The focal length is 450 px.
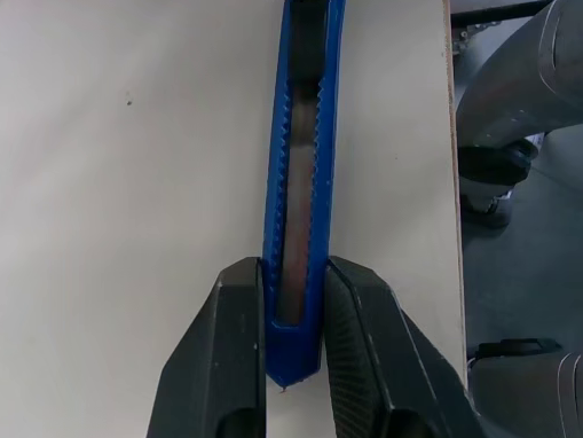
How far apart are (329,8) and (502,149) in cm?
52.1

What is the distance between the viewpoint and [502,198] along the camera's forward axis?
2.543ft

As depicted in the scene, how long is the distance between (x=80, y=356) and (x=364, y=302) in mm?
73

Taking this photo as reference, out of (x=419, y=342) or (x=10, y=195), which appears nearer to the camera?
(x=419, y=342)

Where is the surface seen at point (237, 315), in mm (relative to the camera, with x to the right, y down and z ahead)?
(-9, 16, 72)

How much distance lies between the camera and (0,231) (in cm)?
12.3

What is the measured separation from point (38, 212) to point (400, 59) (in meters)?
0.10

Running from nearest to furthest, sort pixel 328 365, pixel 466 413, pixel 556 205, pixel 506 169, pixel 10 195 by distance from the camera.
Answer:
pixel 466 413, pixel 328 365, pixel 10 195, pixel 506 169, pixel 556 205

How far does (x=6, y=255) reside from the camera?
120 millimetres

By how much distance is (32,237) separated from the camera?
12.0cm

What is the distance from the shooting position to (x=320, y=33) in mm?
114

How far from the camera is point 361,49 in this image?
115 mm

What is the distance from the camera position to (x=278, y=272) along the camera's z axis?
99mm

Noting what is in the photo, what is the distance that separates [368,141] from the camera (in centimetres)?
10.8

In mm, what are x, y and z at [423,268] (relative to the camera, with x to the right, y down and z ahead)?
(28, 11, 98)

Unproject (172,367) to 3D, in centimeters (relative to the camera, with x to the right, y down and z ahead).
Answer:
(-1.8, 2.2, 6.6)

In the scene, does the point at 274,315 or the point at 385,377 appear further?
the point at 274,315

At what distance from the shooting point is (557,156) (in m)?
0.85

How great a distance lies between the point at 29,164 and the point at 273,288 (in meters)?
0.09

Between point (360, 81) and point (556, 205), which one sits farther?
point (556, 205)

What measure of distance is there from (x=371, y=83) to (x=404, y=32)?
16mm

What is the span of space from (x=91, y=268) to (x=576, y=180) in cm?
92.0

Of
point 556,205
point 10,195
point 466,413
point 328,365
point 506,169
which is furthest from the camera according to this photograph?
point 556,205
